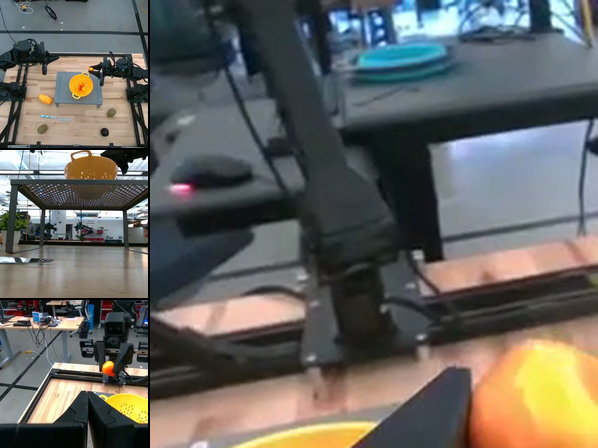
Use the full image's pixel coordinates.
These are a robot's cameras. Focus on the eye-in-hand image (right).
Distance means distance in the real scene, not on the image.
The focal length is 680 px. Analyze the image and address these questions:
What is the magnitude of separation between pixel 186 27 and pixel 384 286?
449.0cm

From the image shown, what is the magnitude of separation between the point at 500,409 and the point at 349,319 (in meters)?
0.586

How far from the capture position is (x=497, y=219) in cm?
295.5

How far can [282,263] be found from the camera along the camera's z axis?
2.806m

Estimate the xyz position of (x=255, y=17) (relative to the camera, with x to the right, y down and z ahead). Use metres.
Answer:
(-0.093, -0.169, 0.602)

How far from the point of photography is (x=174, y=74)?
499.7 cm

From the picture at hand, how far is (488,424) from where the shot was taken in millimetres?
88

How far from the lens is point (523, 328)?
2.208 ft

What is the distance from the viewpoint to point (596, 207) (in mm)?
2884

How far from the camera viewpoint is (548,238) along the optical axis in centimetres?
271.1

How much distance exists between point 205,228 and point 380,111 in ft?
0.978

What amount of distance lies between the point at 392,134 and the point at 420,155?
0.168 feet

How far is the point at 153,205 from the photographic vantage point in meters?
1.032

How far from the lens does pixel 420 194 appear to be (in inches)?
40.42

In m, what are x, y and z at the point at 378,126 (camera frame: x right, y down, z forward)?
(0.011, -0.136, 0.979)

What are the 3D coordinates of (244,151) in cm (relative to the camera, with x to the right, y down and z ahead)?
(-20.0, -11.4, 116.2)
